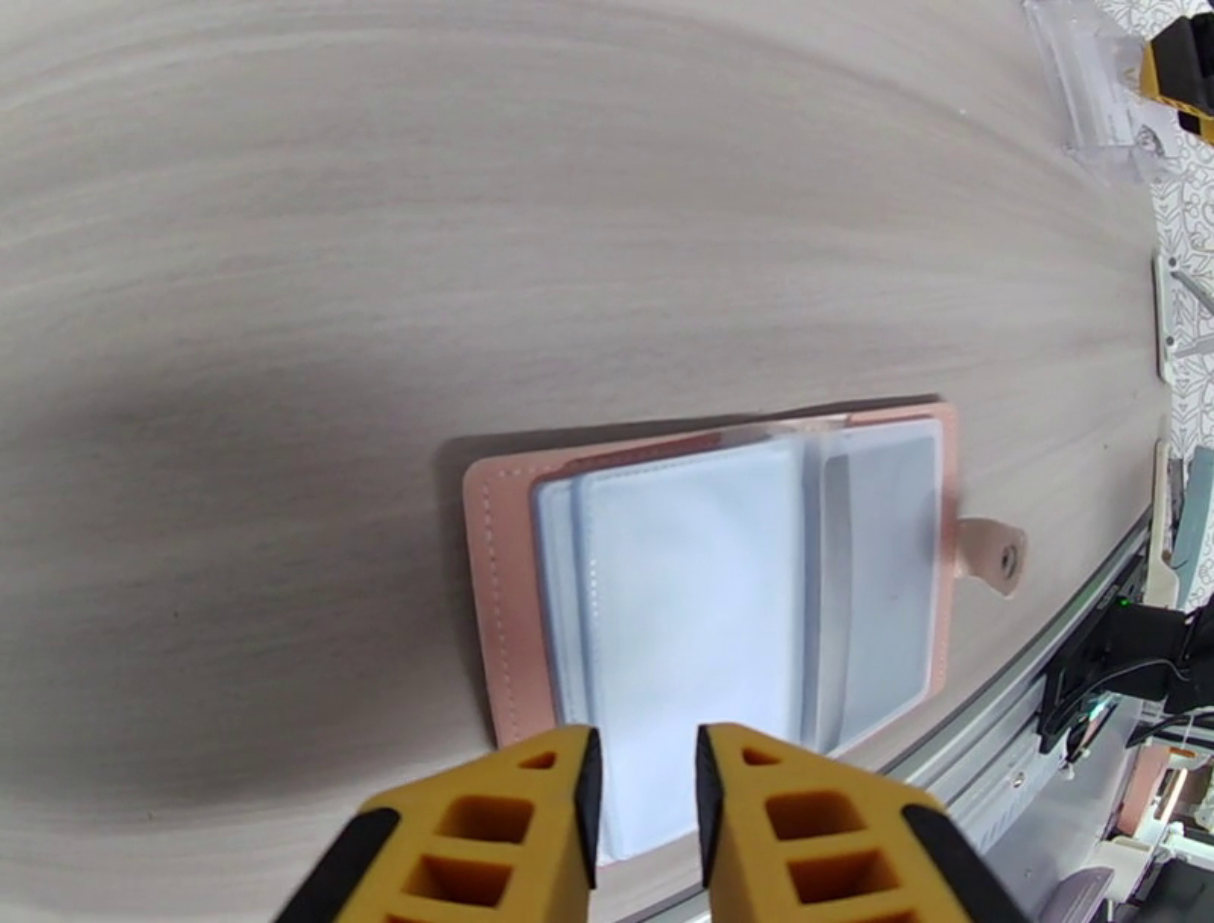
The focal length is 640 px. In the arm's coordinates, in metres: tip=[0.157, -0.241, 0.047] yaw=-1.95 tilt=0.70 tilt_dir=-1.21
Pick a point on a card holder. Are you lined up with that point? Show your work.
Card holder: pixel (504, 607)
Spot straight below the gripper: (541, 681)
Gap right in the image ≈ -0.008 m
Gap up in the image ≈ 0.016 m
Image right, in the arm's axes = (cos(yaw), sin(yaw)) = (cos(-1.95), sin(-1.95)) = (-0.370, -0.929)
Image up, in the arm's axes = (-sin(yaw), cos(yaw)) = (0.929, -0.370)
Move = gap right × image right + gap up × image up = -0.008 × (-0.370, -0.929) + 0.016 × (0.929, -0.370) = (0.018, 0.002) m
New position = tip + move = (0.157, -0.241) + (0.018, 0.002) = (0.175, -0.239) m
Distance to move = √(0.018² + 0.002²) = 0.018 m
Lined up (within 0.02 m)? 0.018 < 0.02, so yes
